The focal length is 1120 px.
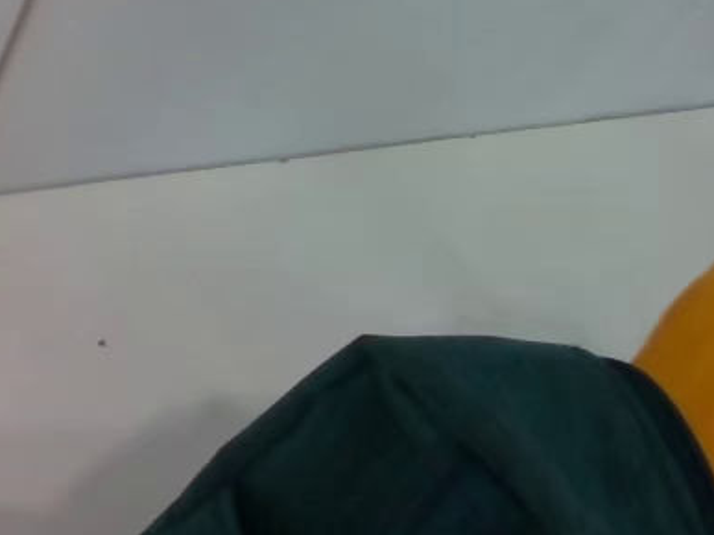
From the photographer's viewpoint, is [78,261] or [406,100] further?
[406,100]

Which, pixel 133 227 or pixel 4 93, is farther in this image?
pixel 133 227

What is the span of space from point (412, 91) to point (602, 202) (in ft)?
0.522

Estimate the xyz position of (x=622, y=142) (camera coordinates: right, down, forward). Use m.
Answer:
(0.160, -0.075, 0.667)

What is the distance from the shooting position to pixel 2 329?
1.252 ft

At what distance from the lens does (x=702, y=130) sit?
2.400 ft

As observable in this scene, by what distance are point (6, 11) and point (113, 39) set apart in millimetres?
43

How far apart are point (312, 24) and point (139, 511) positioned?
0.186 meters

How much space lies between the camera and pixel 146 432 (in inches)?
15.17

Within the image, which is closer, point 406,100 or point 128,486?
point 128,486

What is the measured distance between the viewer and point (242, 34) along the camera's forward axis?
405 millimetres

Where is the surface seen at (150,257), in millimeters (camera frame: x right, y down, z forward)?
(-78, -4, 431)

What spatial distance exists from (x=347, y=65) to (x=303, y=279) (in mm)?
91

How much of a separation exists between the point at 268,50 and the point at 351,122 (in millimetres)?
91

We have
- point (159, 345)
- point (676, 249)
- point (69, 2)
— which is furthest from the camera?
point (676, 249)

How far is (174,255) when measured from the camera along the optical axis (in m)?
0.438

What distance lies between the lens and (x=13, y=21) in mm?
342

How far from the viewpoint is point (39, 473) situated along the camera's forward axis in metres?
0.358

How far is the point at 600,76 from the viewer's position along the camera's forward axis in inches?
24.14

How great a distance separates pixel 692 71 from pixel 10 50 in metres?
0.461

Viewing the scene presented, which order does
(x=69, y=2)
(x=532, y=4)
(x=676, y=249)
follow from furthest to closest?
(x=676, y=249) → (x=532, y=4) → (x=69, y=2)

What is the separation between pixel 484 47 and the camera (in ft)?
1.675

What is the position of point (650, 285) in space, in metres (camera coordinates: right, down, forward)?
(0.155, 0.009, 0.590)
